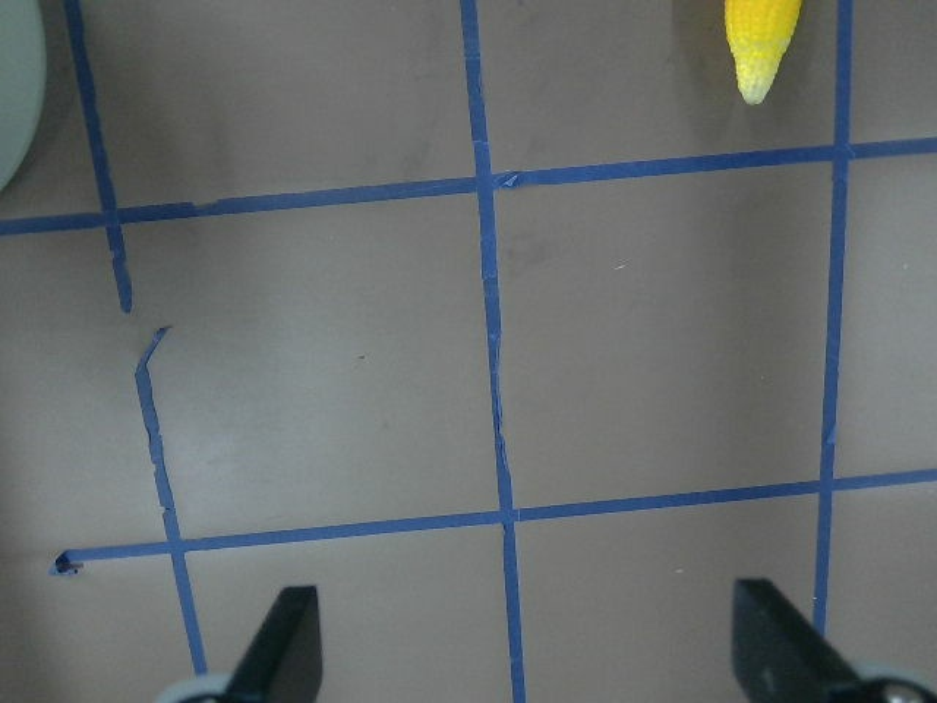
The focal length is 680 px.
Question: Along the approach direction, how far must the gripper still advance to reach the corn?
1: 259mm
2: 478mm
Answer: 1

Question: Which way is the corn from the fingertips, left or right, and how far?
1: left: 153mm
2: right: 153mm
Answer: 2

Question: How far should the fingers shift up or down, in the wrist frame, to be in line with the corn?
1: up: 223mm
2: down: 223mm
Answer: 1

